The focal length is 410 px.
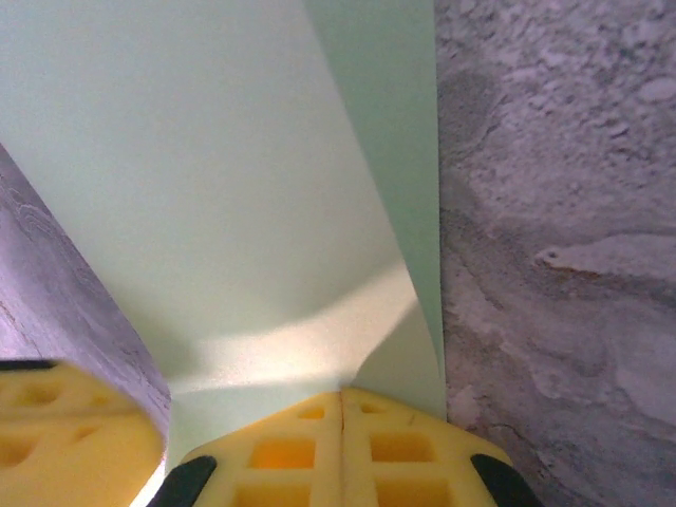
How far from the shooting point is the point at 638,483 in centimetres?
6.2

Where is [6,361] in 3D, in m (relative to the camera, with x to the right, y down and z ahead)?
(-0.094, 0.030, 0.115)

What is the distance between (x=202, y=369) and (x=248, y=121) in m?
0.078

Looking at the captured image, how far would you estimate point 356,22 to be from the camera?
0.210 feet

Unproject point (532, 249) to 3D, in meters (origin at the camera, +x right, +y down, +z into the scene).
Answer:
(0.028, -0.001, 0.060)

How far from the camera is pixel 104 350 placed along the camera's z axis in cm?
17.1

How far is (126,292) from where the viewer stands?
0.142m

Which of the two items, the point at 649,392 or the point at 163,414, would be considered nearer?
the point at 649,392

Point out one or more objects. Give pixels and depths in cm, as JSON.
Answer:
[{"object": "paper", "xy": [212, 158], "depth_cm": 9.4}]

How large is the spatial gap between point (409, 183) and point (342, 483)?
1.82 inches

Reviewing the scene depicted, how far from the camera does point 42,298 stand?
19.6 cm

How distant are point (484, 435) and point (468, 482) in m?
0.021

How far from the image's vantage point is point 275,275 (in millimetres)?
93

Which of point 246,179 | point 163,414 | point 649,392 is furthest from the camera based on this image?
point 163,414

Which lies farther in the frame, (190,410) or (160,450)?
(190,410)

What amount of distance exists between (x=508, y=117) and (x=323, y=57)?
32mm

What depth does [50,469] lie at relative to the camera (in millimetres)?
85

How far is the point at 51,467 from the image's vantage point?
0.085 metres
